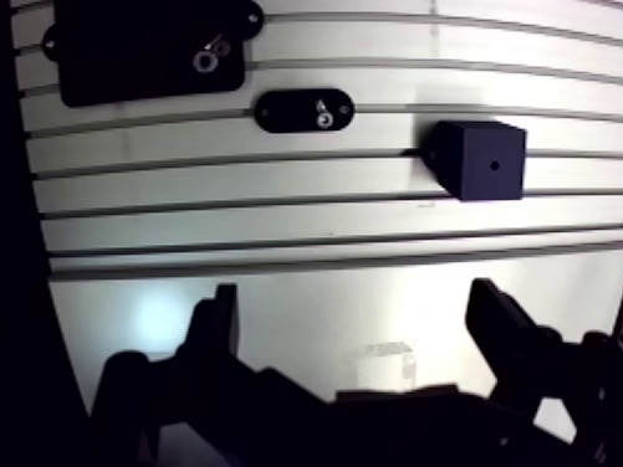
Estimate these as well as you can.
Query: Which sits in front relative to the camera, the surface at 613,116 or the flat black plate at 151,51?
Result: the flat black plate at 151,51
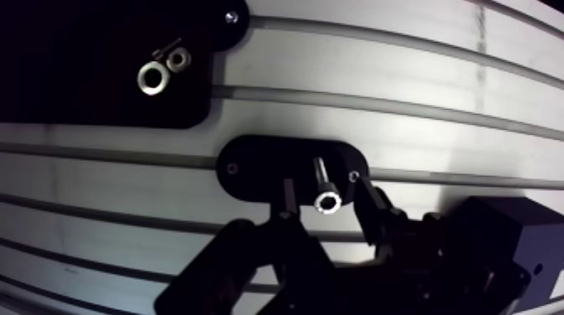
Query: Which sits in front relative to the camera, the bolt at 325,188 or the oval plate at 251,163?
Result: the bolt
